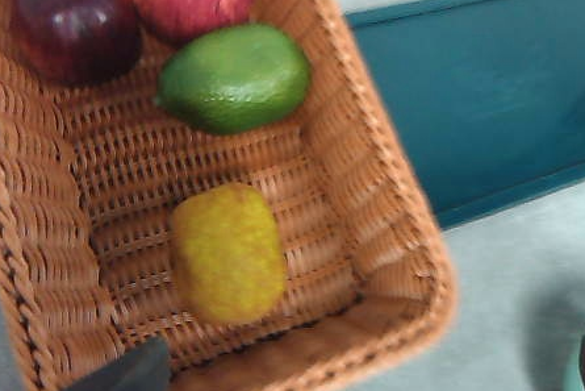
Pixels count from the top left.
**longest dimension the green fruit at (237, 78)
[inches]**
around 3.3 in

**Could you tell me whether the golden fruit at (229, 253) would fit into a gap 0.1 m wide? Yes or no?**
yes

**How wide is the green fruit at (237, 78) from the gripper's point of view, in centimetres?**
around 5.5 cm

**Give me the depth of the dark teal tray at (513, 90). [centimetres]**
around 43.5 cm

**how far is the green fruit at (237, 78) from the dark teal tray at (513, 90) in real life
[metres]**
around 0.211 m

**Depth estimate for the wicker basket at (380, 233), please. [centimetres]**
around 33.0 cm

